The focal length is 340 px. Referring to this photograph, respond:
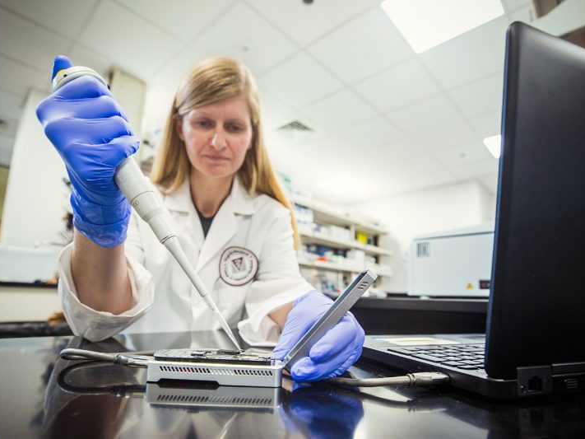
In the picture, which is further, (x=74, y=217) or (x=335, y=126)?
(x=335, y=126)

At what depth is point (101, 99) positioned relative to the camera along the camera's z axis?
1.75ft

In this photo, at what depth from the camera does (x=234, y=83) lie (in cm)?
103

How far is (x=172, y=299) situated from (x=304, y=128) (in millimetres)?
2766

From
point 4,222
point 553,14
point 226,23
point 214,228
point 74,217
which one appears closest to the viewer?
point 74,217

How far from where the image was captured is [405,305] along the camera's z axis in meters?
1.03

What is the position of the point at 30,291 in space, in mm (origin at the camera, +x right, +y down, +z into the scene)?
(-1624, 444, 2093)

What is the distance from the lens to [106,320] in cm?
62

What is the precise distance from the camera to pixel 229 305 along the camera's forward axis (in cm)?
101

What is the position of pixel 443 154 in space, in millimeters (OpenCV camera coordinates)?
(1726, -743, 3963)

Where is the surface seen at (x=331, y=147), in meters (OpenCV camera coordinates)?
(0.43, -0.81, 3.87)

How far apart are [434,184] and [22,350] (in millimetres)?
5239

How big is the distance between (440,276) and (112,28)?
8.64 feet

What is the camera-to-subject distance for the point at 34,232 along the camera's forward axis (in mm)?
2846

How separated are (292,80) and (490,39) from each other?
1368 mm

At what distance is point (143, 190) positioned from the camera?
1.54 ft

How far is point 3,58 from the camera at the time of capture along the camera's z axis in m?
2.62

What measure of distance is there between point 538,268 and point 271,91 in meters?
2.79

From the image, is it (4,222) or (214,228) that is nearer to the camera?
(214,228)

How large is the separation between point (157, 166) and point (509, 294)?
1.12 m

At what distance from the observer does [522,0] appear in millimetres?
1974

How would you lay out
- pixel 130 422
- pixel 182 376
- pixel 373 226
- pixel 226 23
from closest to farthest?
pixel 130 422 < pixel 182 376 < pixel 226 23 < pixel 373 226
